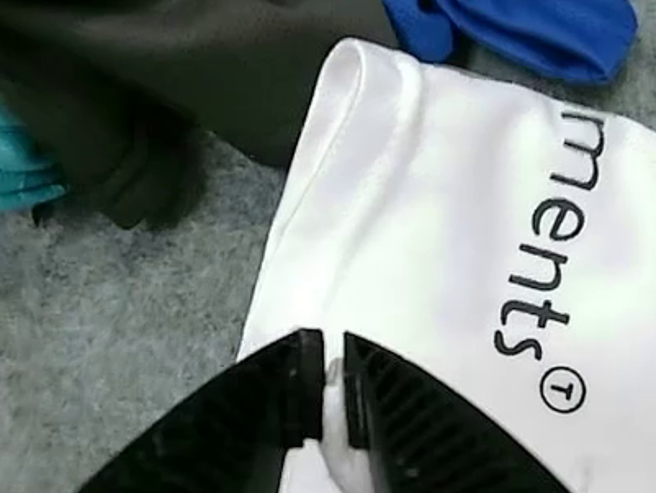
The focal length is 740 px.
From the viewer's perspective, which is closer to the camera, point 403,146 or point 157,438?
point 157,438

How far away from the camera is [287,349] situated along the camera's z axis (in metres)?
0.126

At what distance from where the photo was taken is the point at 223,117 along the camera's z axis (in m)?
0.182

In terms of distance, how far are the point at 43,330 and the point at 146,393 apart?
0.106 feet

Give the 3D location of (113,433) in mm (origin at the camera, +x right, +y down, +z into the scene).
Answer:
(-56, 48, 198)

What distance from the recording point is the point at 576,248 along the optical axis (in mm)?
171

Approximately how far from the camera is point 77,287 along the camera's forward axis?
0.202 m

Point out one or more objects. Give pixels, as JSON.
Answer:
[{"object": "white shirt", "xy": [545, 384]}]

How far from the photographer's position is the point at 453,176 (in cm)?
17.2

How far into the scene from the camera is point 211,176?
0.203m

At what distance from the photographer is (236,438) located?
0.340ft

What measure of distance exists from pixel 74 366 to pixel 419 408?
0.397 ft

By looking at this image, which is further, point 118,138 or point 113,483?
point 118,138

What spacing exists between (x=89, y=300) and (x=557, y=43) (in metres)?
0.141

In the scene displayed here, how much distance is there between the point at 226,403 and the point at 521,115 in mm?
106

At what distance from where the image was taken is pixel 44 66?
165mm

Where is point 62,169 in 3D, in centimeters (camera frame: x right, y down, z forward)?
(-6.4, -1.9, 18.4)
